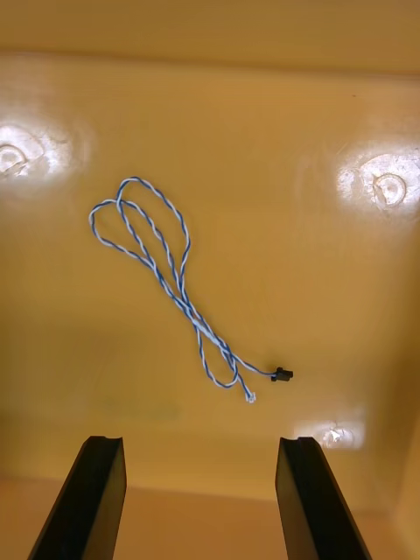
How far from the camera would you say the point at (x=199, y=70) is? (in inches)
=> Approx. 6.9 in
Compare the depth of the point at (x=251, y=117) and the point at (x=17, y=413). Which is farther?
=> The point at (x=17, y=413)
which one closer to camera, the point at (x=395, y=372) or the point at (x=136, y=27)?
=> The point at (x=136, y=27)
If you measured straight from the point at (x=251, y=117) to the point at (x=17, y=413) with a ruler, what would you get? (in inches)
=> Approx. 9.2 in
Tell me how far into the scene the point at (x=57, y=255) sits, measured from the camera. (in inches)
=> Approx. 7.9 in
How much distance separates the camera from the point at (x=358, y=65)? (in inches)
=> Approx. 6.6 in
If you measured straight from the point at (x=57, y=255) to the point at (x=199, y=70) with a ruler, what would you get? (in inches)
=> Approx. 5.0 in
